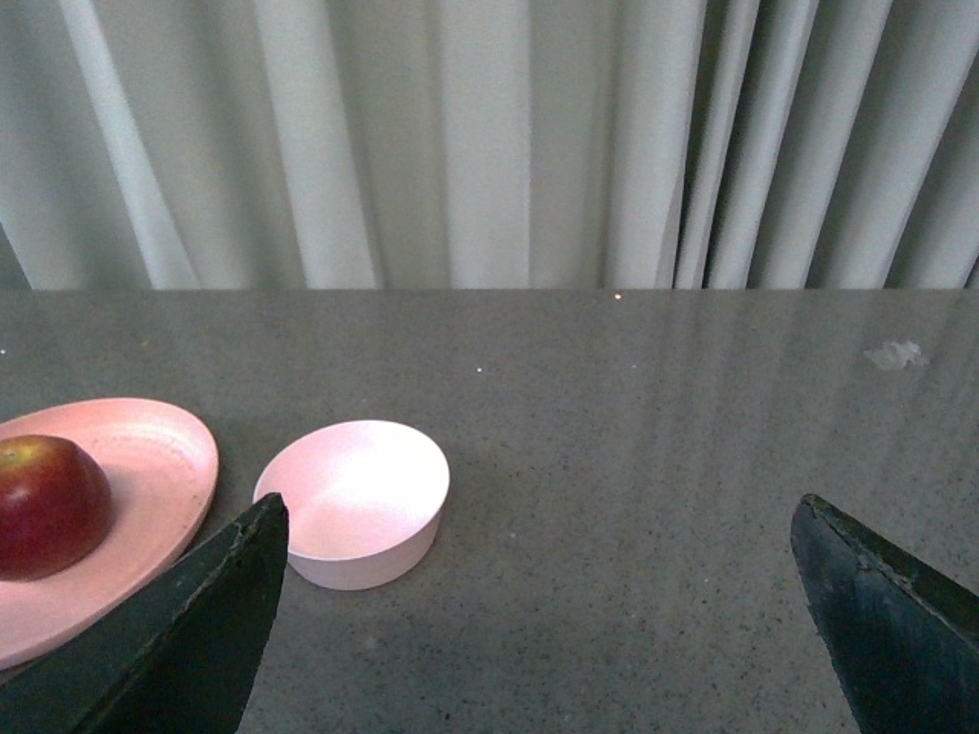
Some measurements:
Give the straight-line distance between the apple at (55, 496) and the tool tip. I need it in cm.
37.1 cm

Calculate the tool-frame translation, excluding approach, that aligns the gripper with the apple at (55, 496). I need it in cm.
left 26.5 cm, down 17.1 cm

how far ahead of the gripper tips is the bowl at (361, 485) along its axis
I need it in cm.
25.9 cm

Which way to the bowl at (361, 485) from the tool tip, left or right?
left

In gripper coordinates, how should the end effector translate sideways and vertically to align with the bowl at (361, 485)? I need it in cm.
left 10.0 cm, down 21.6 cm

